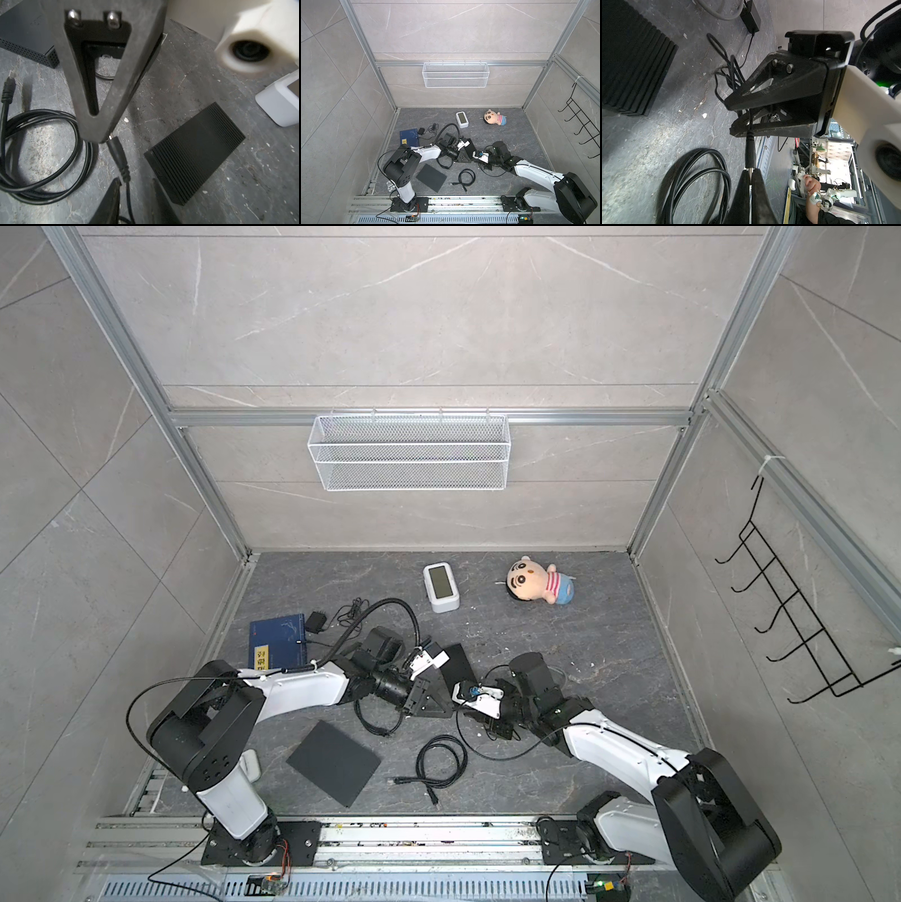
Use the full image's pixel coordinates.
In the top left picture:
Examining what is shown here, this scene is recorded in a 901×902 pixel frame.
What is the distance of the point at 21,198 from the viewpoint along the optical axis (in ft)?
0.368

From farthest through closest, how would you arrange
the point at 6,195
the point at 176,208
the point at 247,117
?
the point at 247,117, the point at 6,195, the point at 176,208

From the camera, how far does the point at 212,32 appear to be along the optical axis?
9.2cm

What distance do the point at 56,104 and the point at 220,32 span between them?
0.202 m

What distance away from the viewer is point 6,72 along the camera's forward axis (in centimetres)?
16.5

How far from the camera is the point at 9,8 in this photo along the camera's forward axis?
0.698 ft

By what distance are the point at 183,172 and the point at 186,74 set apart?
0.596 feet

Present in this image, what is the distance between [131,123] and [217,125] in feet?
0.428

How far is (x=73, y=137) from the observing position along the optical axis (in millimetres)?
159

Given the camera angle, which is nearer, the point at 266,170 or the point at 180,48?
the point at 266,170

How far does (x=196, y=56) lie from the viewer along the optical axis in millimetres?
300

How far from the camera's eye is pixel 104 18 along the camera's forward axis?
0.205 feet

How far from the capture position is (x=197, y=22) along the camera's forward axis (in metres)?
0.092

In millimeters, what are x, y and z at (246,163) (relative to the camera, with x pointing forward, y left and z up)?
(220, -154, -78)

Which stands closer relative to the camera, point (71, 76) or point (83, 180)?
point (71, 76)

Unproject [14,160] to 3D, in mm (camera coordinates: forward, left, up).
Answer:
(130, 158, -53)

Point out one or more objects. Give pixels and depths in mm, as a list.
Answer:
- flat dark box (21,38): 168 mm
- plug (117,153): 75 mm
- ribbed black box (194,153): 171 mm

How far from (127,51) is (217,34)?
0.065 m
